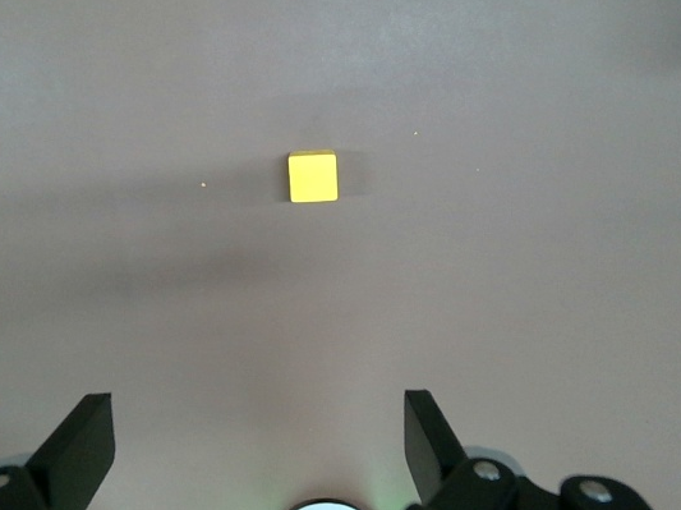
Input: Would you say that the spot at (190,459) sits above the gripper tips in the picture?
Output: No
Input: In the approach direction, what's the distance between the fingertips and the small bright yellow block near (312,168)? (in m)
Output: About 0.365 meters
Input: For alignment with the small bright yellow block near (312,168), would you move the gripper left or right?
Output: Right
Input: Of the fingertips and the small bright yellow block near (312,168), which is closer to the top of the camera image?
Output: The small bright yellow block near (312,168)
